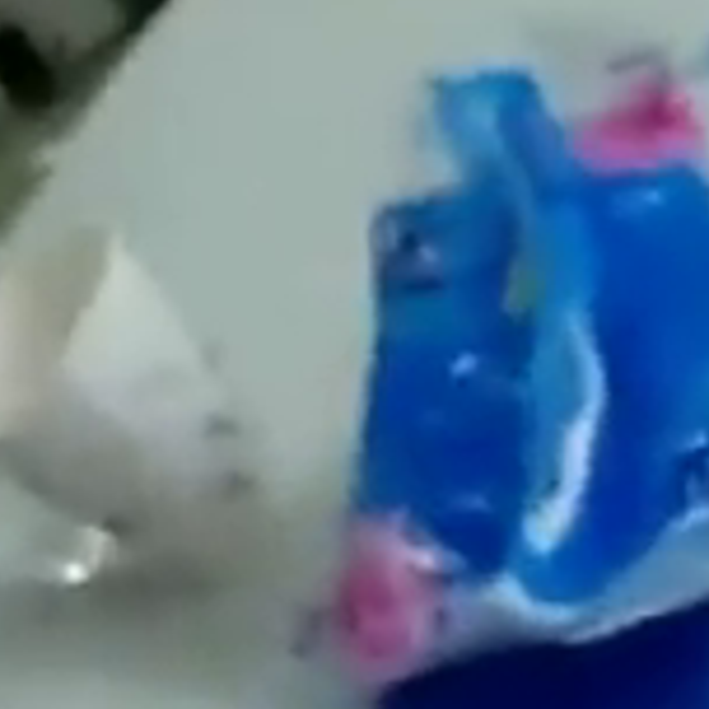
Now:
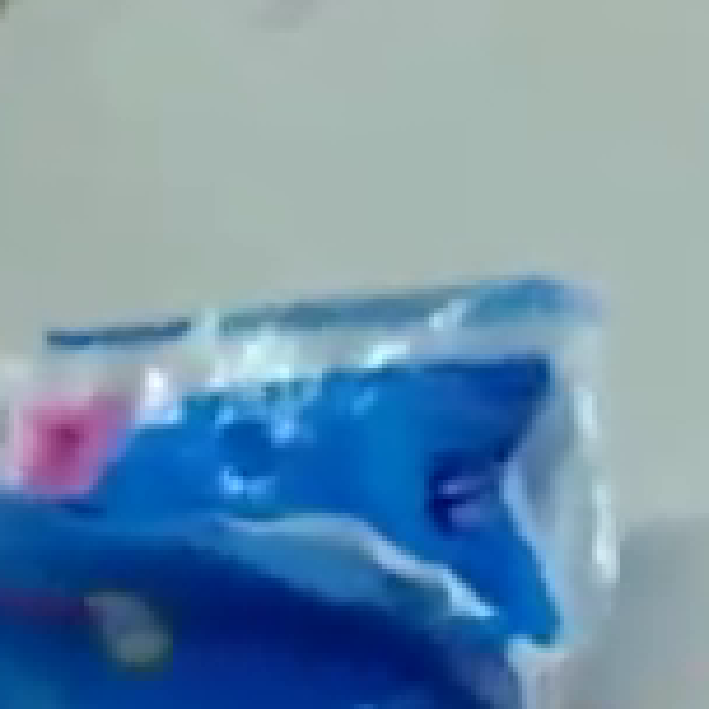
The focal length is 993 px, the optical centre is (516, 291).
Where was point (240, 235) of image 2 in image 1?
out of view
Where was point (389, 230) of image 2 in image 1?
out of view
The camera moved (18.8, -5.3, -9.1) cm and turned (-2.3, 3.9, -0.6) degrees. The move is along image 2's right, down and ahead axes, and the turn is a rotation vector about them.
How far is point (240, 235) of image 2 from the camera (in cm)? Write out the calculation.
Match in image 1: out of view, so can't triangulate
Depth by eye ~ 32.9 cm
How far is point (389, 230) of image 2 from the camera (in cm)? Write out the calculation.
Match in image 1: out of view, so can't triangulate
Depth by eye ~ 28.9 cm
